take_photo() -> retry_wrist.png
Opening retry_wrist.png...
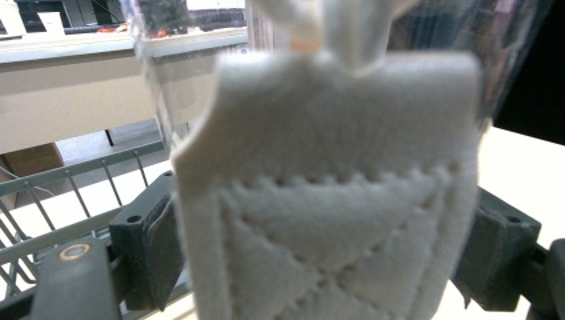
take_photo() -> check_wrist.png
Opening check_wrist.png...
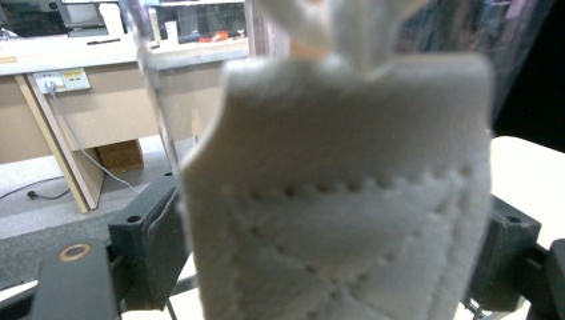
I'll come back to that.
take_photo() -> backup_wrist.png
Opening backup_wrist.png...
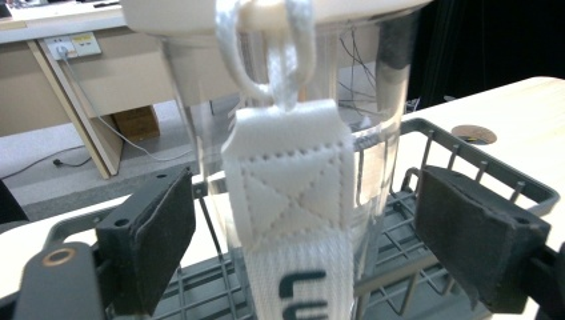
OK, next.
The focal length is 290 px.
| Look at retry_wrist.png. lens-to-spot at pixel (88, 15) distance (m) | 2.3 |
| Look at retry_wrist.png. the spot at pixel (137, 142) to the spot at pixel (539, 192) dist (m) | 2.1 |
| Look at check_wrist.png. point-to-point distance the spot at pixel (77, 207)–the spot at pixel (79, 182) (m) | 0.2 |
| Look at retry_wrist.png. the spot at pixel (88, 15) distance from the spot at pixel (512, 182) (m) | 2.9 |
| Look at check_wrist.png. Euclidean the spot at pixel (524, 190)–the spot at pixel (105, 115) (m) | 1.4 |
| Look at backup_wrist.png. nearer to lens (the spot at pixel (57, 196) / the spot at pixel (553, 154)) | spot at pixel (553, 154) |
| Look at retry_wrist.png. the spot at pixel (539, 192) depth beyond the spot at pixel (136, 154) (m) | 0.1 |
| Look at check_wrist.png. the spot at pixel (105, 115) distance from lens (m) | 1.3 |
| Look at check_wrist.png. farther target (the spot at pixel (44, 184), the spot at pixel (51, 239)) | spot at pixel (44, 184) |
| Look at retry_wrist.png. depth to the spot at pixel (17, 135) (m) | 1.2 |
